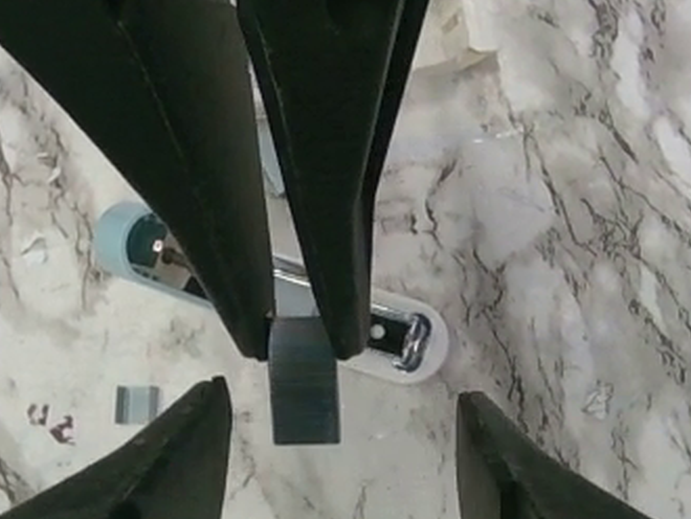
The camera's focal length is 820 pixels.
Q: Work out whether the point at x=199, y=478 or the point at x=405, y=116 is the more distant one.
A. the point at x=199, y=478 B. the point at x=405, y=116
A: B
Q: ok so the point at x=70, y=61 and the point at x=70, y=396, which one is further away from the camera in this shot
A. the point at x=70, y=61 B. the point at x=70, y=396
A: B
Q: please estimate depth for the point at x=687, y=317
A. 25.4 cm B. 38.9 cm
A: A
